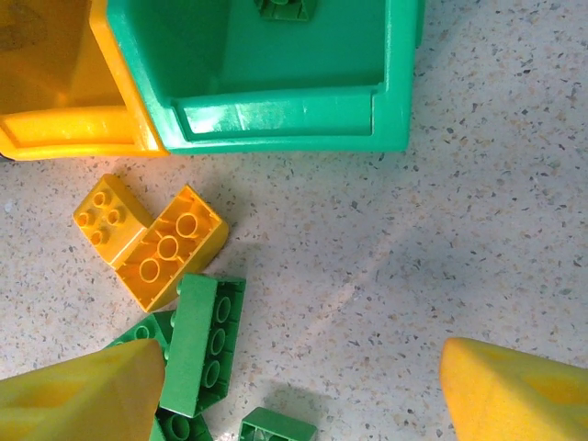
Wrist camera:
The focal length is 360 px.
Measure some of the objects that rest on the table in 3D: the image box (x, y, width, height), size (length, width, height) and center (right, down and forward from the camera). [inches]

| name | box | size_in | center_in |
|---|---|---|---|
| yellow toy brick | [74, 175, 79, 94] | [2.0, 1.4, 0.9] | [-4.2, 0.0, 8.5] |

